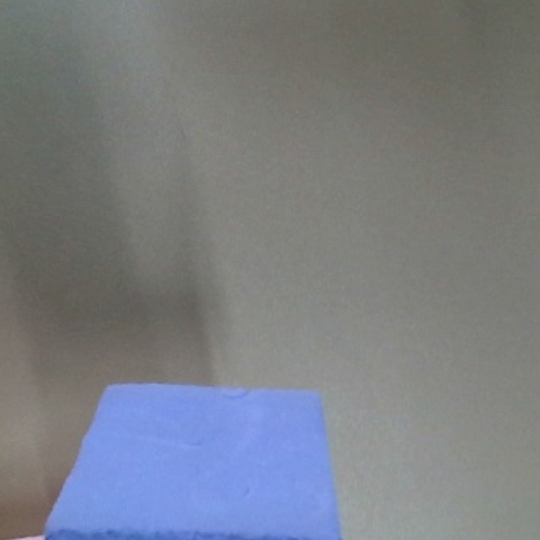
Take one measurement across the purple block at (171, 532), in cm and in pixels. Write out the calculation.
Physical size: about 5.6 cm
Endpoints: (46, 532), (338, 532)
Size in pixels = 338 - 46 = 292 px
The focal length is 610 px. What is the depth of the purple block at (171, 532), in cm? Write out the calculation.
Distance from the camera = focal length * physical size / size in pixels = 610 * 5.6 / 292 = 11.7 cm
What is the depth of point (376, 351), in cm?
29.1
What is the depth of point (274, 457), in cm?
13.4
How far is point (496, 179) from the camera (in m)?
0.298
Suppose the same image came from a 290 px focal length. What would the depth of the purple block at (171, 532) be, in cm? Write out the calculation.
Distance from the camera = focal length * physical size / size in pixels = 290 * 5.6 / 292 = 5.6 cm
